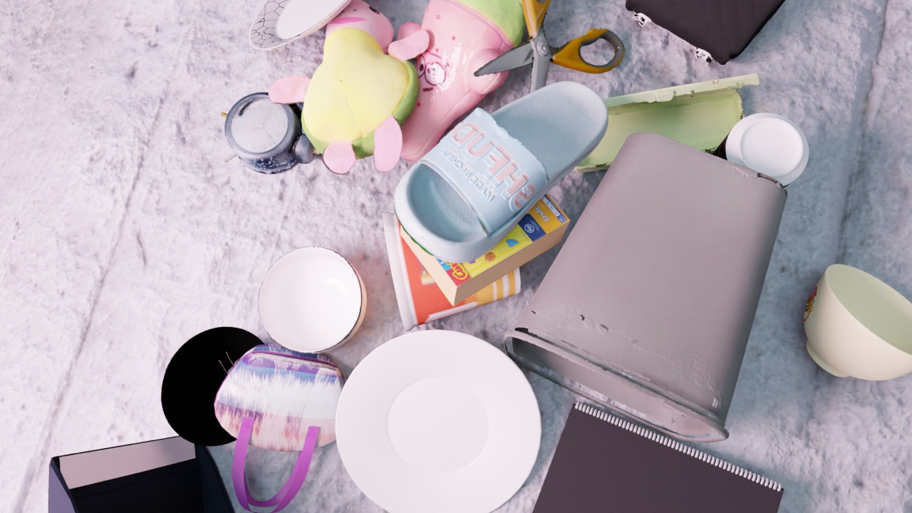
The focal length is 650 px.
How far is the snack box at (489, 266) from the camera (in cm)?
60.6
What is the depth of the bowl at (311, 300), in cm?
70.7
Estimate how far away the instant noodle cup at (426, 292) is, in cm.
67.4
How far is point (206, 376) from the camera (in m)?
0.673
